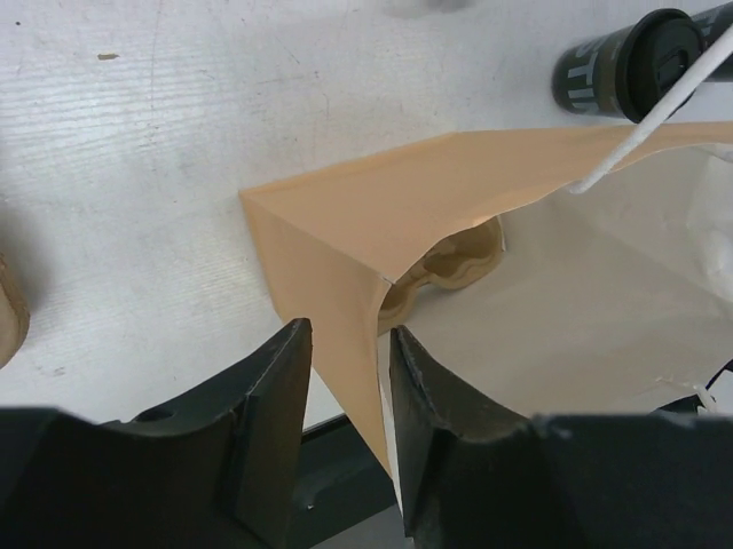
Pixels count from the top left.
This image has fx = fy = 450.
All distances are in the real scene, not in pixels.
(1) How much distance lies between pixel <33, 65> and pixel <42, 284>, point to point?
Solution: 14.6 cm
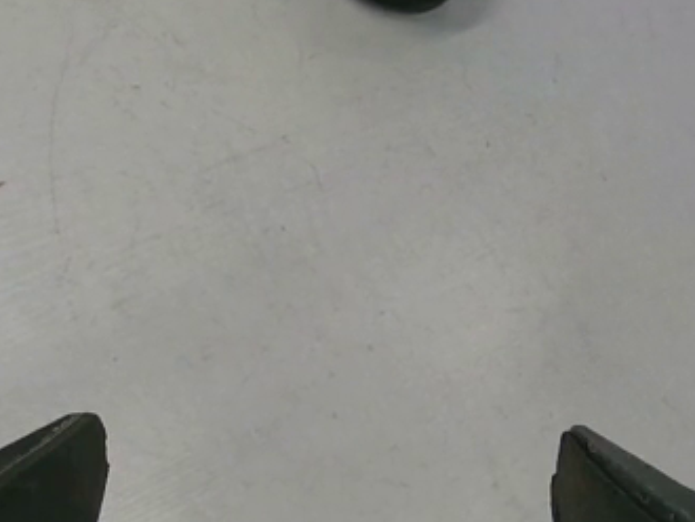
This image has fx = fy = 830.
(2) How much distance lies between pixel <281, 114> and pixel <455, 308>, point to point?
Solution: 13.8 cm
